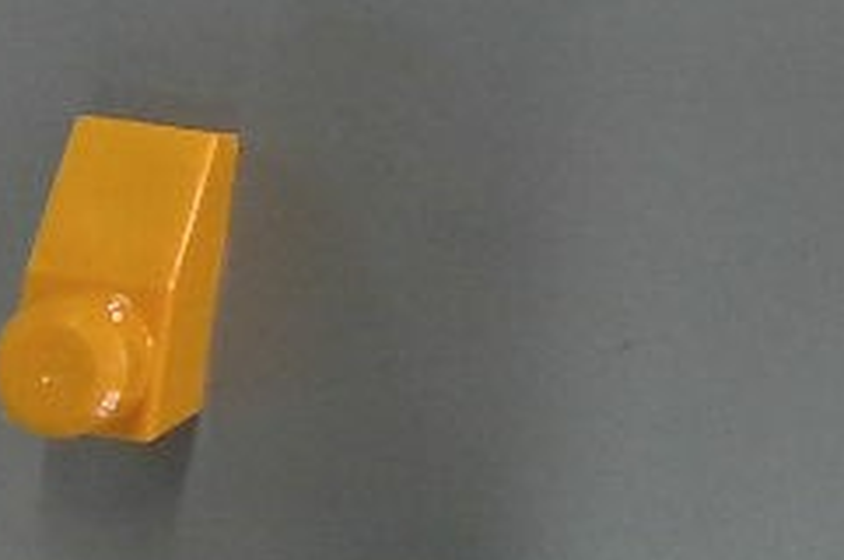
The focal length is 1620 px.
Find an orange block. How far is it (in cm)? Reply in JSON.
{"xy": [103, 344], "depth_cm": 31.3}
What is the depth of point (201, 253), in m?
0.348
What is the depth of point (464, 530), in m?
0.361
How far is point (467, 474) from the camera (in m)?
0.362
